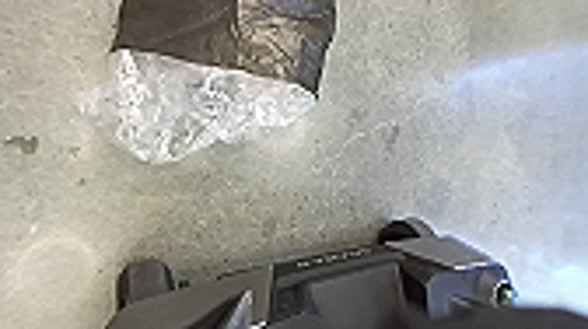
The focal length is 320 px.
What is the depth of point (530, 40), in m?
1.138
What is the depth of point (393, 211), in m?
0.849
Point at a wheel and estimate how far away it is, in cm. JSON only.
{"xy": [407, 229], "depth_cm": 74.4}
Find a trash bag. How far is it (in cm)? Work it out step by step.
Location: (215, 71)
Endpoints: (110, 82), (316, 82)
Size in the image = 316 − 110 = 206 px
True size ≈ 28.7 cm
Distance = focal length × true size ÷ size in the image = 320 × 28.7 ÷ 206 = 44.6 cm
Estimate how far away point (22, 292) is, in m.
0.489
